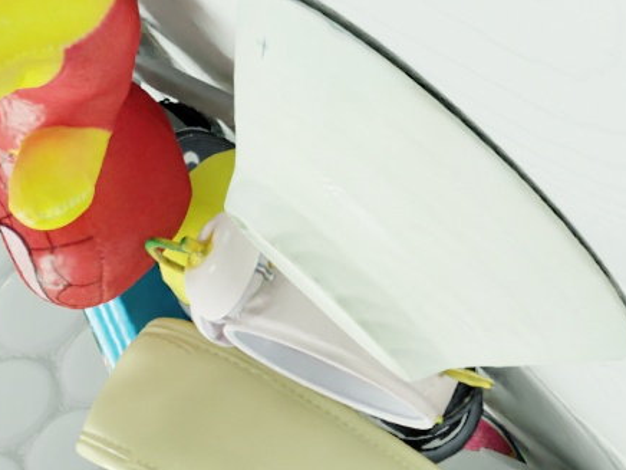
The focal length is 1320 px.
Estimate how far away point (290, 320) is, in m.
0.673
